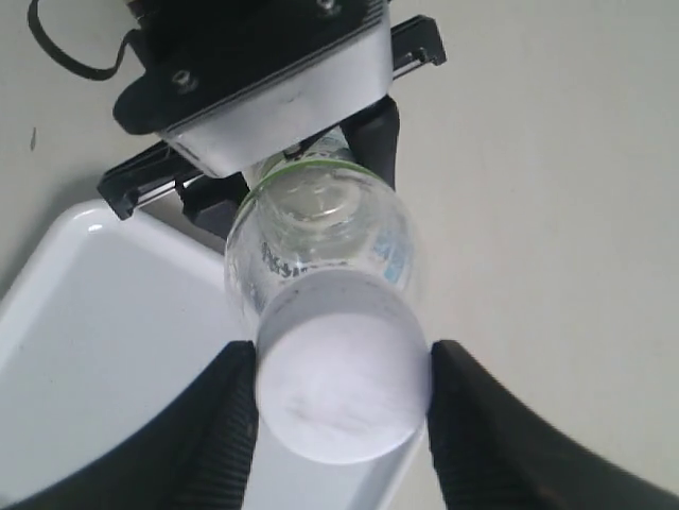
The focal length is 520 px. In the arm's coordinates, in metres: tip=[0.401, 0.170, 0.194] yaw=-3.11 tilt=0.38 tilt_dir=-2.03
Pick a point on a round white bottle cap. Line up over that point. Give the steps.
Round white bottle cap: at (340, 384)
Spot straight below the gripper: (270, 279)
Error right in the image ≈ -0.007 m (measured in the arm's xy plane; from this camera angle, the point appears right of the landing spot)
Error up in the image ≈ 0.007 m (measured in the arm's xy plane; from this camera angle, the point appears below the landing spot)
Image right, in the arm's axes = (cos(yaw), sin(yaw)) = (cos(-3.11), sin(-3.11)) = (-1.000, -0.032)
Image up, in the arm's axes = (-sin(yaw), cos(yaw)) = (0.032, -1.000)
Move = error right × image right + error up × image up = -0.007 × (-1.000, -0.032) + 0.007 × (0.032, -1.000) = (0.007, -0.007) m
Goal = tip + move = (0.401, 0.170) + (0.007, -0.007) = (0.408, 0.163) m
Distance to move = √(0.007² + (-0.007)²) = 0.010 m
Lined up to begin with (within 0.02 m)? 0.010 < 0.02, so yes
